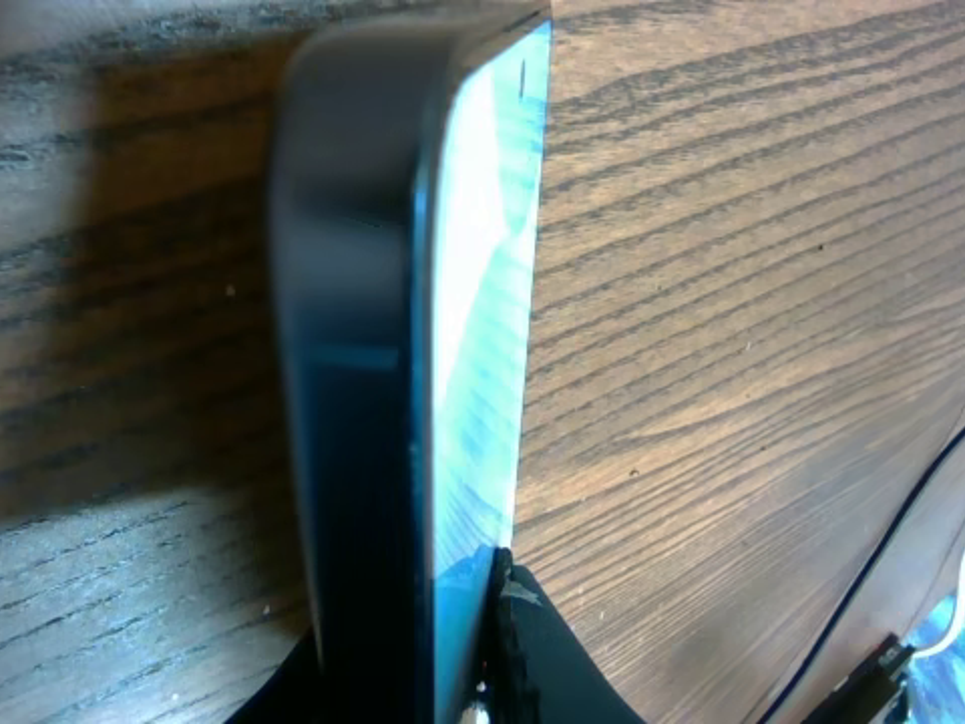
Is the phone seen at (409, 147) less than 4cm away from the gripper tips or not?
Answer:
no
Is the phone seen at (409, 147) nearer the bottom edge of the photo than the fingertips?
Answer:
no
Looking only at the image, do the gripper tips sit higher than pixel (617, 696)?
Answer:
yes
